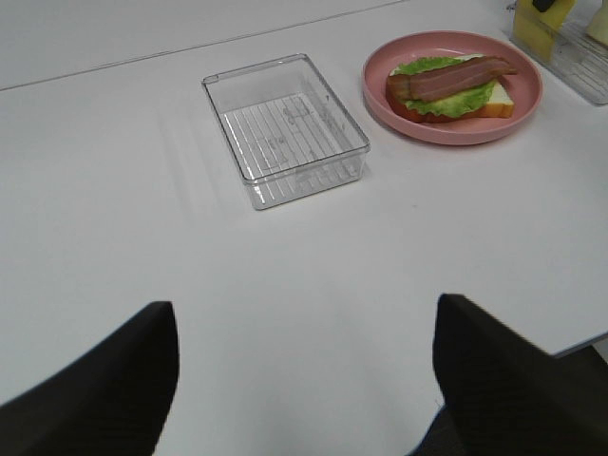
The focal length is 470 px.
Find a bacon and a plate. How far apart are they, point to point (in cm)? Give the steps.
Bacon: pixel (435, 85), depth ≈ 55.0 cm
Plate: pixel (524, 85), depth ≈ 56.5 cm
Difference in the image plane ≈ 11.0 cm
Depth difference = 56.5 − 55.0 = 1.5 cm
Straight-line distance = √(difference in the image plane² + depth difference²) = √(11.0² + 1.5²) = 11.1 cm
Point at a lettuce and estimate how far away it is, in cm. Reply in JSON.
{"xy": [465, 102], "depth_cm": 53.7}
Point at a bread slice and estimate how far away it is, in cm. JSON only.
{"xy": [499, 106], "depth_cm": 53.8}
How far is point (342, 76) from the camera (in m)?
0.63
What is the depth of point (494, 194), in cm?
47.7
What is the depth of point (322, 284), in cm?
41.5
